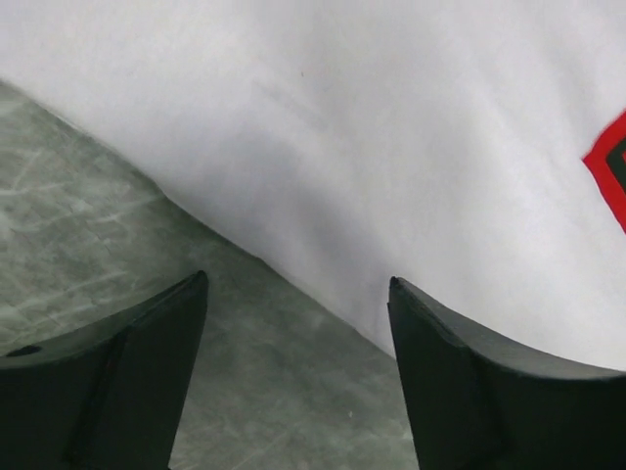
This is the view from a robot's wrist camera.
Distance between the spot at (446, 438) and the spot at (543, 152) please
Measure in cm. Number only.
13.0
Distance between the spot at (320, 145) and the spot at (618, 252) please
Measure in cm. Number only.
16.2
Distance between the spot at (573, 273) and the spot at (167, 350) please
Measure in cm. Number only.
19.0
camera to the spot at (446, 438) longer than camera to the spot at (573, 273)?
no
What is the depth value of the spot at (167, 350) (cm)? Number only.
11.0
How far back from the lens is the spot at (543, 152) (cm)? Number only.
16.1
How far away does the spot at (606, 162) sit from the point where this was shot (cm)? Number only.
16.8
